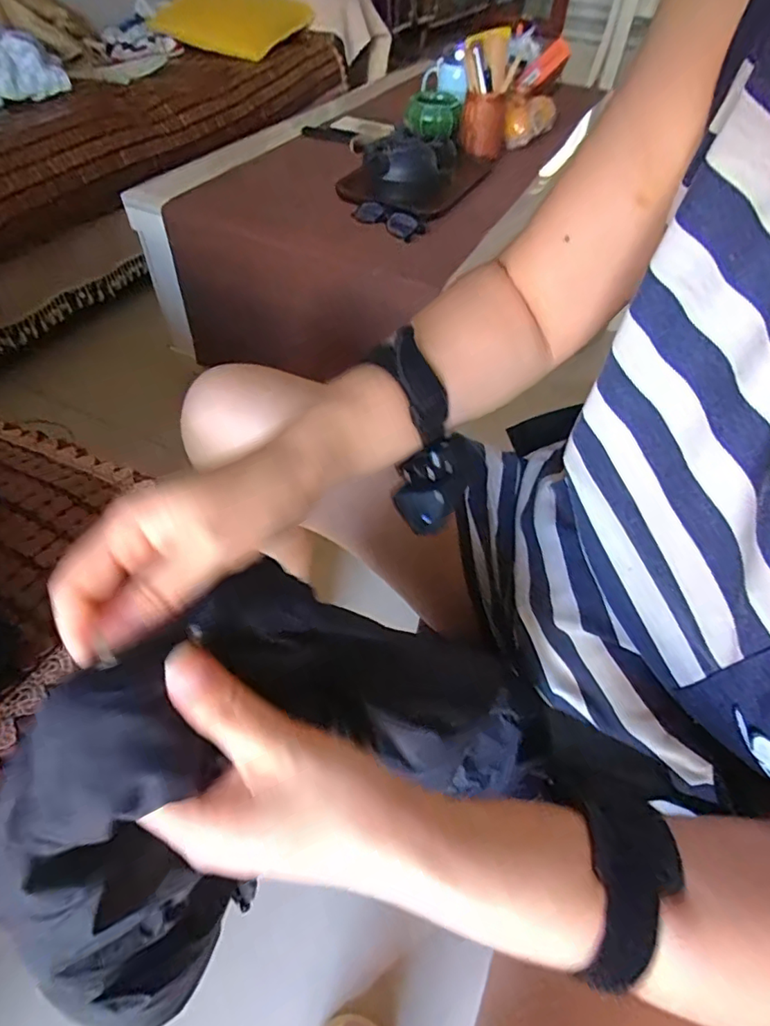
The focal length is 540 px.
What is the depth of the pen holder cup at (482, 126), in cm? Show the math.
Edges: (488, 93), (488, 160)
Actual size ≈ 13.0 cm
Size in the image = 160 - 93 = 67 px
Depth = focal length × actual size / size in the image = 540 × 13.0 / 67 = 104.8 cm
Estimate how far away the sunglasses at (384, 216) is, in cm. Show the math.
Edges: (357, 206), (422, 234)
Actual size ≈ 11.2 cm
Size in the image = √((422 - 357)² + (234 - 206)²) = 71 px
Depth = focal length × actual size / size in the image = 540 × 11.2 / 71 = 85.2 cm
